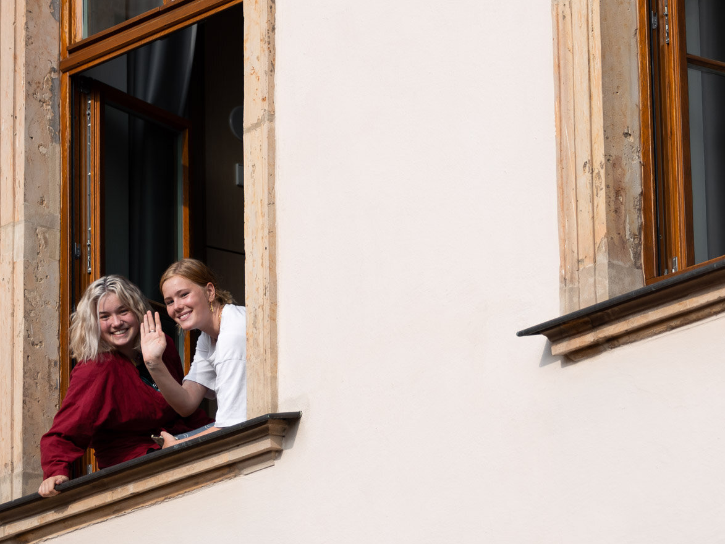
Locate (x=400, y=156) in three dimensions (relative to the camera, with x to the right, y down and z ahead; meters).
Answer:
(0.12, -0.36, 12.85)

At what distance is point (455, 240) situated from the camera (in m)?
12.4

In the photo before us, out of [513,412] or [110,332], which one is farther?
[110,332]

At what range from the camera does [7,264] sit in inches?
601

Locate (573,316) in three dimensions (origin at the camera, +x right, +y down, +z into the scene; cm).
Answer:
(58, 12, 1136)

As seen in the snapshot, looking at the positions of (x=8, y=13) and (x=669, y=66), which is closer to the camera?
(x=669, y=66)

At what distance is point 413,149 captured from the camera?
12783 millimetres

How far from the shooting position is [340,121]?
43.6 feet

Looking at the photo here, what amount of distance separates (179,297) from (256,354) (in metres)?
1.24

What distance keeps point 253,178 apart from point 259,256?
33 centimetres

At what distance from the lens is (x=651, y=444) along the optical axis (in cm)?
1093

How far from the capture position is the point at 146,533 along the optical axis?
13590 millimetres

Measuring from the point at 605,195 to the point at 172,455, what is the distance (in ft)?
8.00

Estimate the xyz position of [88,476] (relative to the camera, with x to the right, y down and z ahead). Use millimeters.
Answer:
(-908, 676, 13789)

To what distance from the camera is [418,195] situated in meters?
12.7

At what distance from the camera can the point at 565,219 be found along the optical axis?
38.4 feet

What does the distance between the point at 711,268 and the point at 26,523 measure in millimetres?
4306

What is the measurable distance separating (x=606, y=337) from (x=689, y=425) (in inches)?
23.0

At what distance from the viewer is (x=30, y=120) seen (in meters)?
15.6

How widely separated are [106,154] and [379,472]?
4096 mm

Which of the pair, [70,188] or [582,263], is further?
[70,188]
